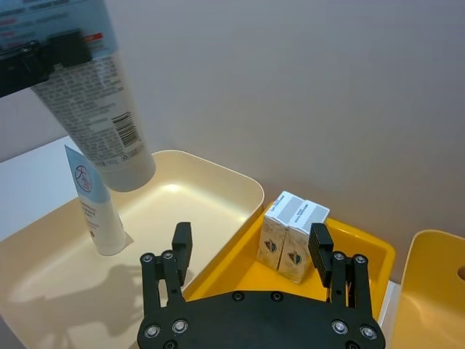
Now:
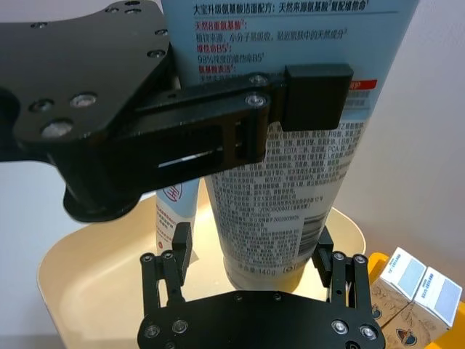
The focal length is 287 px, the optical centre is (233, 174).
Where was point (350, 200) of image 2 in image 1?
[249, 163]
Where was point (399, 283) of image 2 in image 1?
[279, 216]
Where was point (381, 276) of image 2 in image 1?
[265, 214]
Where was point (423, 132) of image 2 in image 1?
[274, 94]
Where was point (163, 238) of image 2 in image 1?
[92, 227]
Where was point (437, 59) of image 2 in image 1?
[262, 35]
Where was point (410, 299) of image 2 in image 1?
[286, 225]
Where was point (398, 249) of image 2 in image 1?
[283, 192]
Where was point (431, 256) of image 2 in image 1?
[313, 192]
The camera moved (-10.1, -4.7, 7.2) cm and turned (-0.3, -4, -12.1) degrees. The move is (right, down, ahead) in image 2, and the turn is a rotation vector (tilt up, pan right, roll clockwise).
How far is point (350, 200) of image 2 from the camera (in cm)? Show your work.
In image 1: (249, 163)
Lens distortion: small
Corrected for the turn = (249, 163) rotated by (0.3, 4, 12.1) degrees = (271, 167)
Disparity in x = 271 - 350 = -79 px
Pixels from centre = 271 - 233 = 38 px
Depth = (focal length · move right - pixels from centre · move ahead) / disparity = (287 · (-10.1) - 38 · 7.2) / (-79) = (-2898.7 - 273.6) / (-79) = -3172.3 / (-79) = 40.2 cm
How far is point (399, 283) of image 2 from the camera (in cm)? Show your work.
In image 1: (279, 216)
Lens distortion: small
Corrected for the turn = (279, 216) rotated by (0.3, 4, 12.1) degrees = (290, 226)
Disparity in x = 290 - 399 = -109 px
Pixels from centre = 290 - 233 = 57 px
Depth = (focal length · move right - pixels from centre · move ahead) / disparity = (287 · (-10.1) - 57 · 7.2) / (-109) = (-2898.7 - 410.4) / (-109) = -3309.1 / (-109) = 30.4 cm
